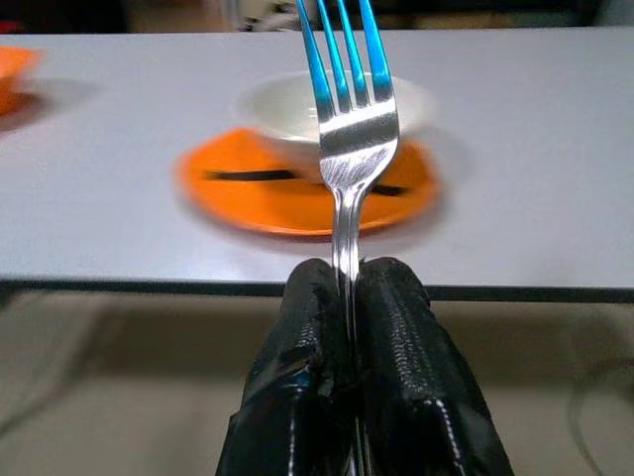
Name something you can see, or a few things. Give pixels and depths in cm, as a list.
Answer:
- silver fork (347, 119): 12.4 cm

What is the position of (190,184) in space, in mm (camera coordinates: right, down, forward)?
(-106, -41, 338)

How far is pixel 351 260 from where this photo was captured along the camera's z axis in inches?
4.06

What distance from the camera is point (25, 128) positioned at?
18.59 inches

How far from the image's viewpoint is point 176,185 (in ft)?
1.21

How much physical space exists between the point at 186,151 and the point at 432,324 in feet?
1.30

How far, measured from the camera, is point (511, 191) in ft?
1.15

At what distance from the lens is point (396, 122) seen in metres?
0.12

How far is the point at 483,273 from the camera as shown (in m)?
0.28

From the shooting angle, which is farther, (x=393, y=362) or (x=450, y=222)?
(x=450, y=222)

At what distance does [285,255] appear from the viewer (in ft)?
0.97

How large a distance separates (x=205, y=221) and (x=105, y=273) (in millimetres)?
83

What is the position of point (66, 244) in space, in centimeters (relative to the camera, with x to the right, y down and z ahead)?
(-19.6, 0.8, 31.3)

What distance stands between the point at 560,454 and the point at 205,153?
933 mm

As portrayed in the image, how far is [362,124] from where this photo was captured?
12.3 centimetres

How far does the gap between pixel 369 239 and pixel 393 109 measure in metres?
0.19

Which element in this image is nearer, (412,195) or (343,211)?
(343,211)

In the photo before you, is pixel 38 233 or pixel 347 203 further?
pixel 38 233
